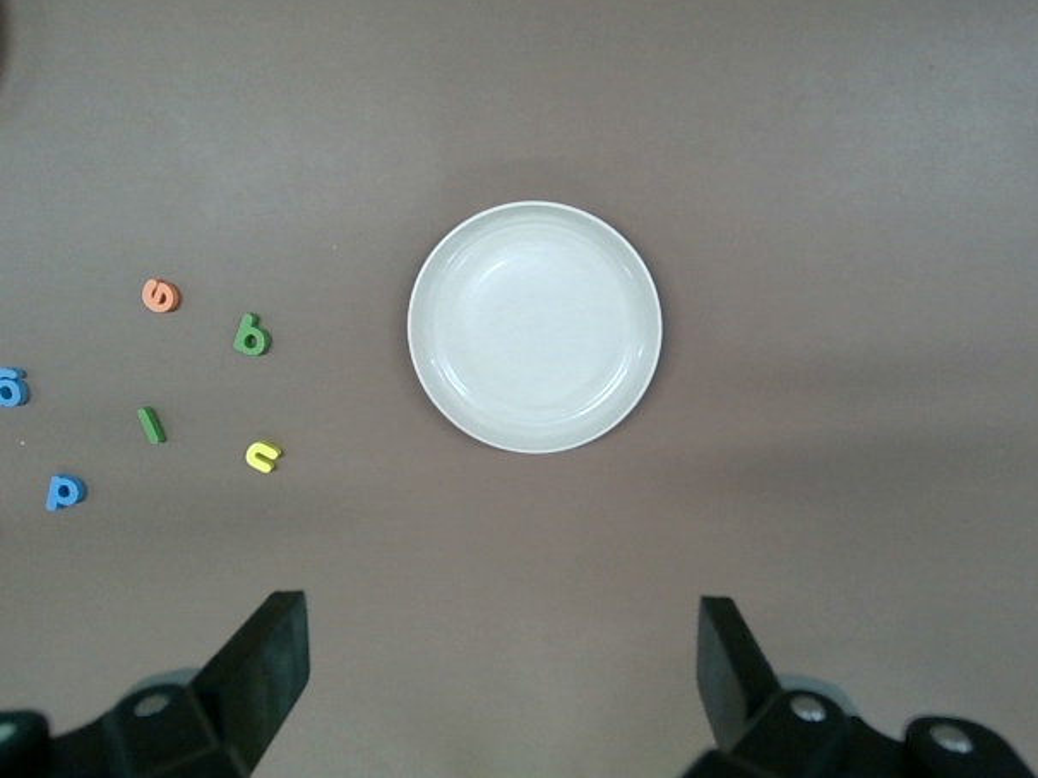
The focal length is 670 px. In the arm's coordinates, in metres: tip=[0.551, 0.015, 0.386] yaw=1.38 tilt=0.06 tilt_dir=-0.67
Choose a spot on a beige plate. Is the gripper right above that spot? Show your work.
Beige plate: at (535, 326)
Where the gripper would land: (548, 362)
Offset right in the image ≈ -0.010 m
Offset up in the image ≈ 0.029 m
Image right, in the arm's axes = (cos(yaw), sin(yaw)) = (cos(1.38), sin(1.38)) = (0.190, 0.982)
Image up, in the arm's axes = (-sin(yaw), cos(yaw)) = (-0.982, 0.190)
Move = offset right · image right + offset up · image up = -0.010 · (0.190, 0.982) + 0.029 · (-0.982, 0.190) = (-0.030, -0.004) m
Goal = tip + move = (0.551, 0.015) + (-0.030, -0.004) = (0.521, 0.011) m
Length of the move = √((-0.030)² + (-0.004)²) = 0.030 m
Lined up (within 0.02 m)? 0.030 ≥ 0.02, so no
